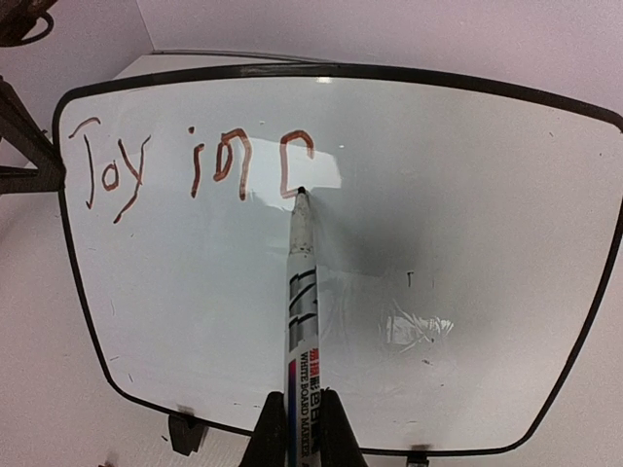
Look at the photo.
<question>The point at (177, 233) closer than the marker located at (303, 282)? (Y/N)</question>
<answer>N.</answer>
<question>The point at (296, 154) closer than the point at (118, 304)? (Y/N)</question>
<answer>Y.</answer>
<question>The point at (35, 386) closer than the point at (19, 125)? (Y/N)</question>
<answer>N.</answer>
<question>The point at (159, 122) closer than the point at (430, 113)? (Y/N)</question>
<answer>N.</answer>
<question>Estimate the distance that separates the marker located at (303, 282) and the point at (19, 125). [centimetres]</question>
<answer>17 cm.</answer>
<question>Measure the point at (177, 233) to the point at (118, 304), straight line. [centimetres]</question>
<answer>7 cm.</answer>
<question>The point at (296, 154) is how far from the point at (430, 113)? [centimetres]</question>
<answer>5 cm.</answer>
